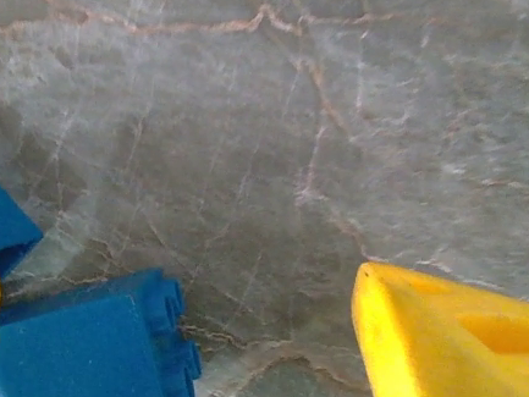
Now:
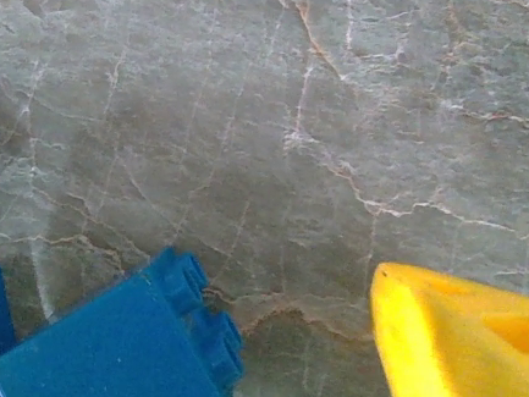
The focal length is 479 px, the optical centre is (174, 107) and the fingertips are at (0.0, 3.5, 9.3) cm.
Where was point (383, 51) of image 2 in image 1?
[390, 116]
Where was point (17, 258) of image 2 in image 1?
[42, 295]
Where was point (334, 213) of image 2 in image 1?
[340, 267]
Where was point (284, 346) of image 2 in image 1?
[290, 391]
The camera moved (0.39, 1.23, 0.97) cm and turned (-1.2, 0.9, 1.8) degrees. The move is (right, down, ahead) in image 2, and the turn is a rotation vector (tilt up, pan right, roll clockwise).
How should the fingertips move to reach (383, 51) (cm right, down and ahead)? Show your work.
In image 1: (390, 116)
Lens distortion: small
Corrected for the turn = (390, 116) rotated by (1.2, -0.9, -1.8) degrees = (381, 99)
Parallax in y = 99 - 51 = 48 px
Pixels from centre = 99 - 107 = -8 px
Depth = (focal length · move down - pixels from centre · move ahead) / parallax = (479 · 1.23 - (-8) · 0.97) / 48 = (589.17 - (-7.76)) / 48 = 596.93 / 48 = 12.4 cm
Right of the camera = (x - centre x) · depth / focal length = (383 - 174) · 12.4 / 479 = 5.4 cm
Down from the camera = (y - centre y) · depth / focal length = (51 - 107) · 12.4 / 479 = -1.4 cm
From the fingertips = (right, down, depth) - fingertips = (5.4, -1.4, 12.4) - (0.0, 3.5, 9.3) = (5.4, -4.9, 3.1) cm
Is that point where the fingertips would close? no
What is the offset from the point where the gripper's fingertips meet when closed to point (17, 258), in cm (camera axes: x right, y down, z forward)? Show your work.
In image 1: (42, 295)
Lens distortion: small
Corrected for the turn = (42, 295) rotated by (1.2, -0.9, -1.8) degrees = (41, 288)
Parallax in y = 288 - 258 = 30 px
Pixels from centre = 288 - 107 = 181 px
Depth = (focal length · move down - pixels from centre · move ahead) / parallax = (479 · 1.23 - 181 · 0.97) / 30 = (589.17 - 175.57) / 30 = 413.6 / 30 = 13.8 cm
Right of the camera = (x - centre x) · depth / focal length = (17 - 174) · 13.8 / 479 = -4.5 cm
Down from the camera = (y - centre y) · depth / focal length = (258 - 107) · 13.8 / 479 = 4.4 cm
From the fingertips = (right, down, depth) - fingertips = (-4.5, 4.4, 13.8) - (0.0, 3.5, 9.3) = (-4.5, 0.9, 4.5) cm
Is that point where the fingertips would close? no
